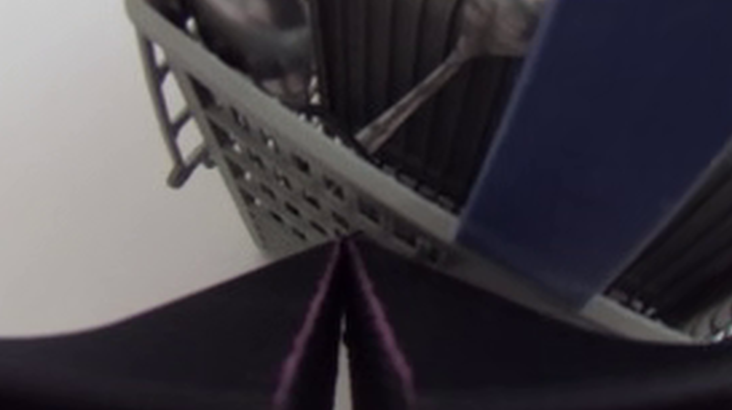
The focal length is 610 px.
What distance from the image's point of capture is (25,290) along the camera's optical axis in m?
0.189

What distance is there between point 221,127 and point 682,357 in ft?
0.380

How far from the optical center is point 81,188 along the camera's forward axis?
206 millimetres

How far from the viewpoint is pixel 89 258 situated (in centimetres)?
19.5

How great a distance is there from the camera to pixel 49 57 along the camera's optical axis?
0.755 feet

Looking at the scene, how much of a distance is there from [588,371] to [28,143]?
226 mm

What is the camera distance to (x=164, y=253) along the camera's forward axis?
19.7 centimetres

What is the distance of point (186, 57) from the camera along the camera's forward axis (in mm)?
121

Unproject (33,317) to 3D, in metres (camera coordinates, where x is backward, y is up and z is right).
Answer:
(-0.185, -0.043, -0.112)

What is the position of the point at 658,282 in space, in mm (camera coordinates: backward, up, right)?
(-193, -30, 100)

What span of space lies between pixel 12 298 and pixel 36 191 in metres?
0.043

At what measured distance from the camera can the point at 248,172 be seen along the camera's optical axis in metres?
0.148

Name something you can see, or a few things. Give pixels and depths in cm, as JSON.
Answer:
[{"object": "basket", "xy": [285, 178], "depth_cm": 13.4}]

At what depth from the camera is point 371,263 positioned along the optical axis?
0.089 m

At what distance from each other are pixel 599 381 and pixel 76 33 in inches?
10.03
